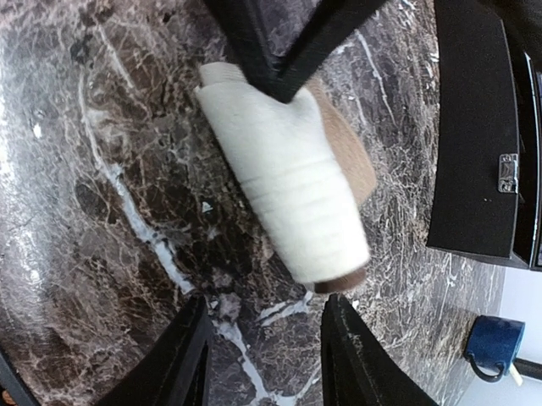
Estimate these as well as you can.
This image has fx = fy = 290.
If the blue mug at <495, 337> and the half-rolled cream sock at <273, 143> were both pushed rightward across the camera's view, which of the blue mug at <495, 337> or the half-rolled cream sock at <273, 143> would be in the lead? The blue mug
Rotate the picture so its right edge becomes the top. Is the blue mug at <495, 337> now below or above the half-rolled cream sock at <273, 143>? Above
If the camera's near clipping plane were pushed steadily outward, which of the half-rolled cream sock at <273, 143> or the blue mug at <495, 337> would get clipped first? The half-rolled cream sock
